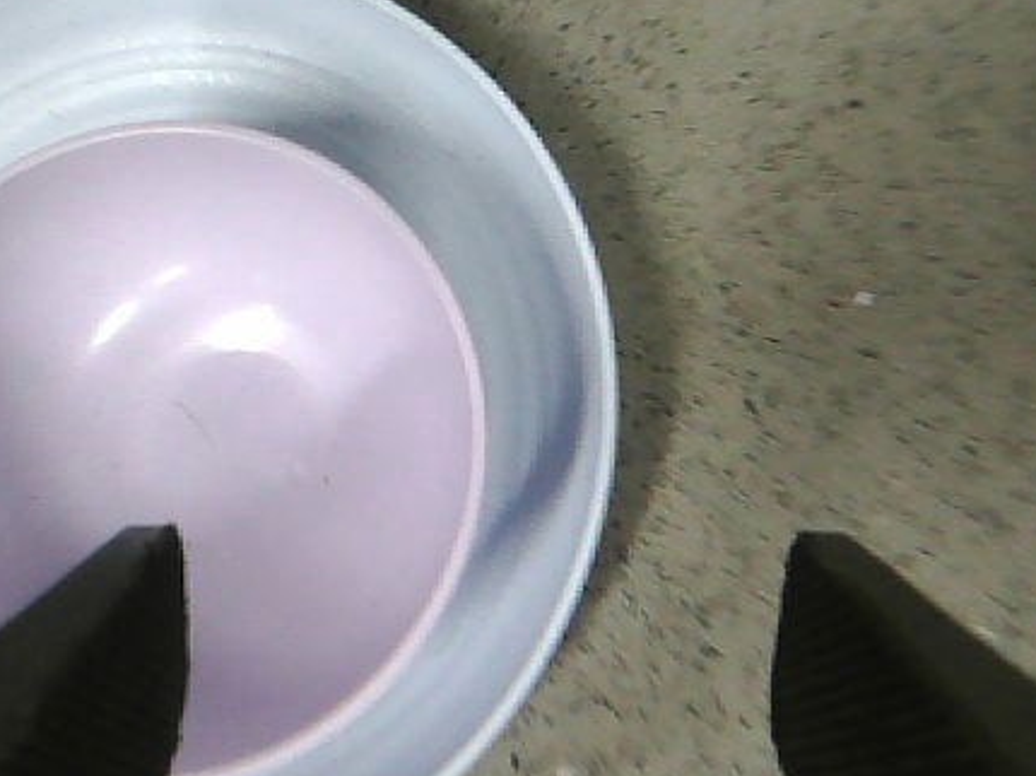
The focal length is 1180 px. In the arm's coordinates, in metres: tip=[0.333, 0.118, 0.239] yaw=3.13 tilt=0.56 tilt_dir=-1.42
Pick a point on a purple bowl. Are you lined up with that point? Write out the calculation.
Purple bowl: pixel (184, 326)
Going straight down, the gripper lands at: (539, 580)
Offset right in the image: about -0.084 m
Offset up in the image: about 0.056 m
Image right, in the arm's axes = (cos(yaw), sin(yaw)) = (cos(3.13), sin(3.13)) = (-1.000, 0.012)
Image up, in the arm's axes = (-sin(yaw), cos(yaw)) = (-0.012, -1.000)
Move = offset right * image right + offset up * image up = -0.084 * (-1.000, 0.012) + 0.056 * (-0.012, -1.000) = (0.083, -0.057) m
Goal = tip + move = (0.333, 0.118) + (0.083, -0.057) = (0.416, 0.061) m
Distance to move = sqrt(0.083^2 + (-0.057)^2) = 0.101 m
Lined up (within 0.02 m)? 0.101 >= 0.02, so no
